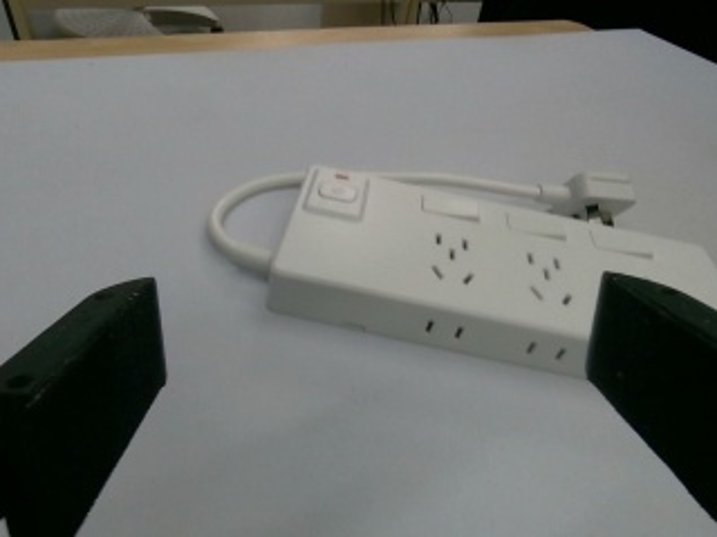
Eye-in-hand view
The distance between the lens and the spot at pixel column 505, row 399 is 20.4 cm.
The spot at pixel column 216, row 112 appears at a camera distance of 33.3 cm.
The scene depth at the spot at pixel column 503, row 515 is 16.9 cm.
The spot at pixel column 514, row 45 and the spot at pixel column 494, row 245 sit about 39.3 cm from each other.
